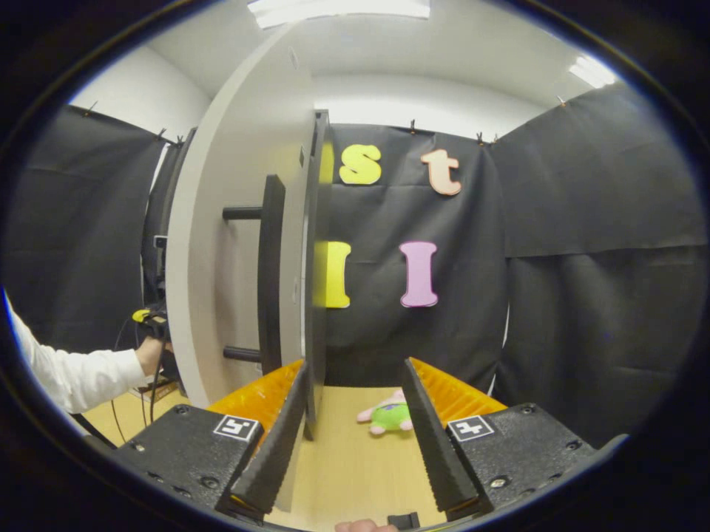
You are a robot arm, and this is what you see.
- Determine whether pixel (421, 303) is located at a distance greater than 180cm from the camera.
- no
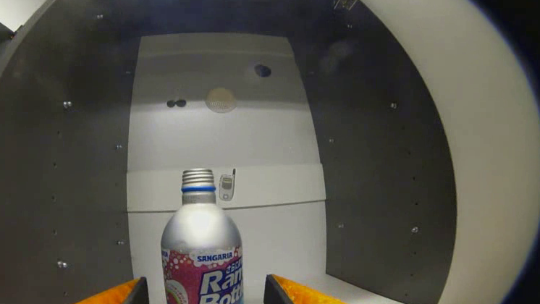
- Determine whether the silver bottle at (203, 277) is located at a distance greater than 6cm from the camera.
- yes
